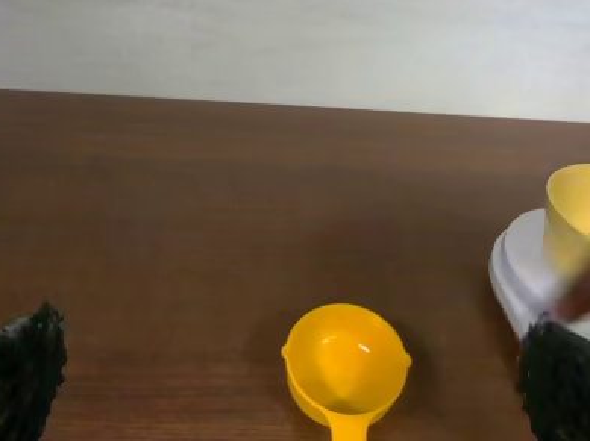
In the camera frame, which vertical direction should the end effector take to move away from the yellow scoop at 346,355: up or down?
Up.
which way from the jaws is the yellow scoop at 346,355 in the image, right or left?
Right.
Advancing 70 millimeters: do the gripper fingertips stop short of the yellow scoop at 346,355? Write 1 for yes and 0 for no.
1
